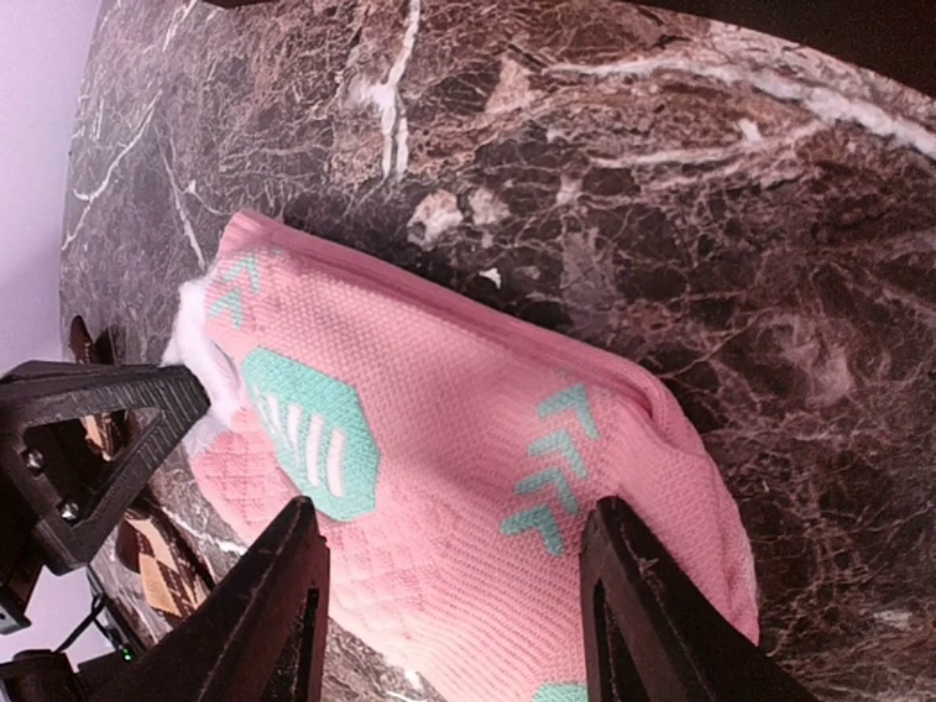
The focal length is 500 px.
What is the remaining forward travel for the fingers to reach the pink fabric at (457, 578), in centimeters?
0.7 cm
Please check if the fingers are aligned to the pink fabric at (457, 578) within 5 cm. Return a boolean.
True
